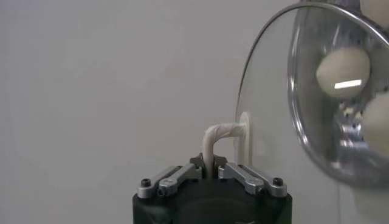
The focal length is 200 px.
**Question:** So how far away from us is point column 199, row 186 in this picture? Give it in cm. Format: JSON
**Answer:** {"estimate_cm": 16.4}

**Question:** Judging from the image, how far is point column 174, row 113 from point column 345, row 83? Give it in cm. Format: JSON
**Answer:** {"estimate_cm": 37.2}

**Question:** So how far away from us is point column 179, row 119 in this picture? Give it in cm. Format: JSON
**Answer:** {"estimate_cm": 53.5}

